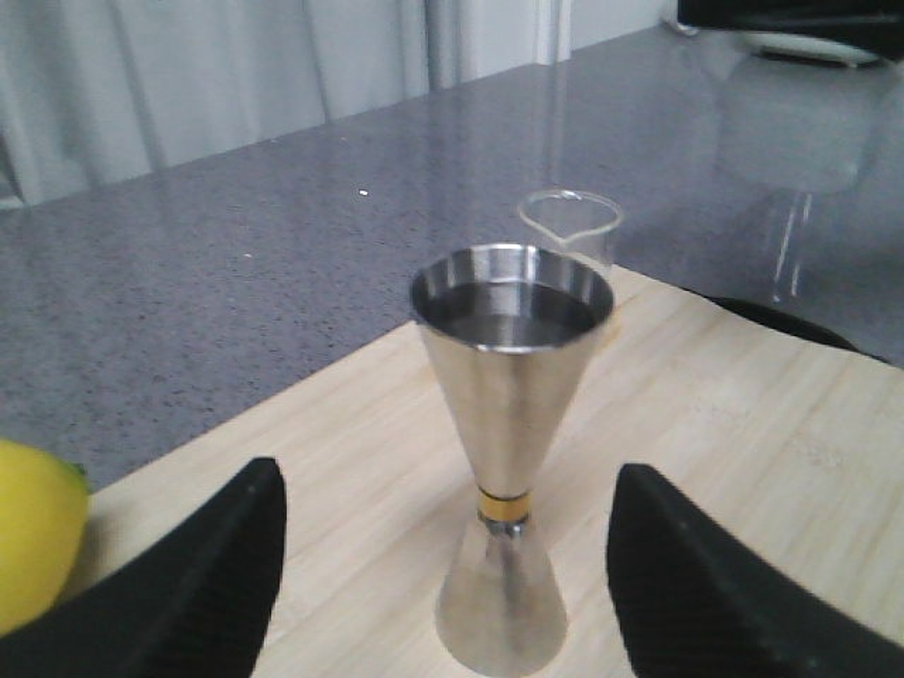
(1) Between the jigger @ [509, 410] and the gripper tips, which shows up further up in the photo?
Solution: the jigger @ [509, 410]
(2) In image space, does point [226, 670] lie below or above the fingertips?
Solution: below
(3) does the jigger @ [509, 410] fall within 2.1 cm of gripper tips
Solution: no
